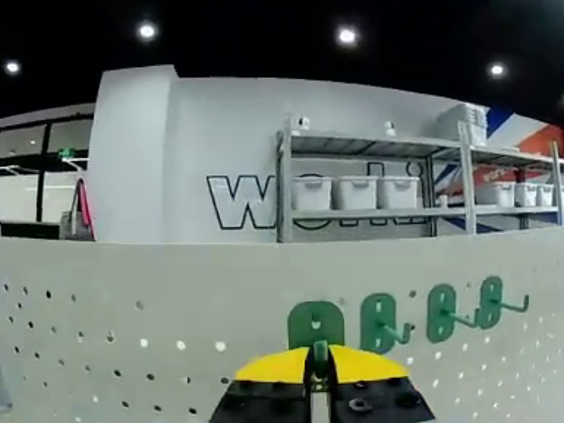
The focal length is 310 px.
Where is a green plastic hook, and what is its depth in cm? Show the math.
Location: (317, 324)
Endpoints: (288, 325), (344, 321)
Apparent span = sqrt((344 - 288)**2 + (325 - 321)**2) = 56 px
Actual span ~ 2.3 cm
Depth = focal length * actual span / apparent span = 310 * 2.3 / 56 = 12.7 cm
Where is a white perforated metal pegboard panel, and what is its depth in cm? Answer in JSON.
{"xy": [129, 313], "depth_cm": 16.3}
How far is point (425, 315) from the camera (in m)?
0.200
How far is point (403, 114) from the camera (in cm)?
300.5
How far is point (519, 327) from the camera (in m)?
0.217
